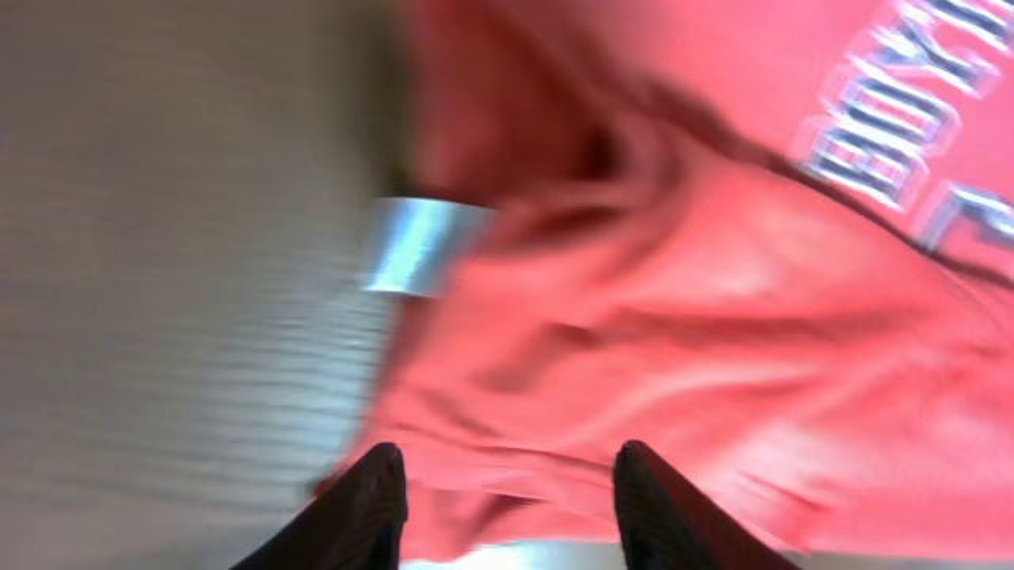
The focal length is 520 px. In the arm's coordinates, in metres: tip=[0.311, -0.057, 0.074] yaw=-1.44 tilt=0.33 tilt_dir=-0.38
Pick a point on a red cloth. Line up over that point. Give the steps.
Red cloth: at (688, 307)
Spot straight below the gripper: (467, 342)
Gap right in the picture ≈ 0.080 m
Gap up in the picture ≈ 0.011 m
Picture right, in the arm's axes = (cos(yaw), sin(yaw)) = (cos(-1.44), sin(-1.44)) = (0.130, -0.991)
Picture up, in the arm's axes = (-sin(yaw), cos(yaw)) = (0.991, 0.130)
Move = gap right × picture right + gap up × picture up = 0.080 × (0.130, -0.991) + 0.011 × (0.991, 0.130) = (0.021, -0.078) m
Target = tip + move = (0.311, -0.057) + (0.021, -0.078) = (0.332, -0.135) m
Length of the move = √(0.021² + (-0.078)²) = 0.081 m
Already lined up (within 0.02 m)? 0.081 ≥ 0.02, so no
